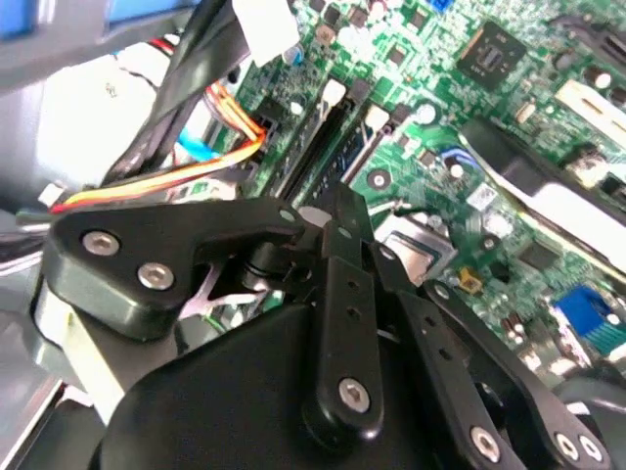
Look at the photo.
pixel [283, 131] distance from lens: 18.5cm
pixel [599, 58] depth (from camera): 15.7cm
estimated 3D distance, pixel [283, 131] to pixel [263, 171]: 2.4cm
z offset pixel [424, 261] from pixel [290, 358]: 14.3cm
